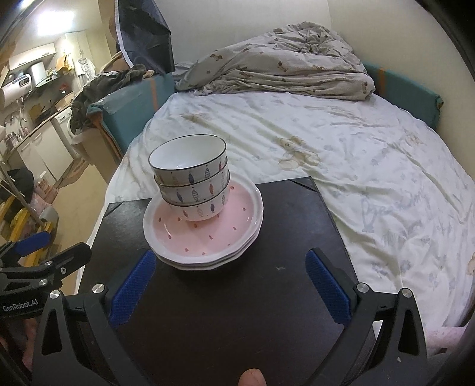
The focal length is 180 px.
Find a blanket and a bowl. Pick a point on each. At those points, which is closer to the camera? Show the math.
Blanket: at (305, 58), depth: about 75.6 cm
Bowl: at (193, 193), depth: about 23.4 cm
Depths: 23.4 < 75.6
Answer: bowl
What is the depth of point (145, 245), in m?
0.300
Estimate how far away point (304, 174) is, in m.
0.377
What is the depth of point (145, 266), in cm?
9.3
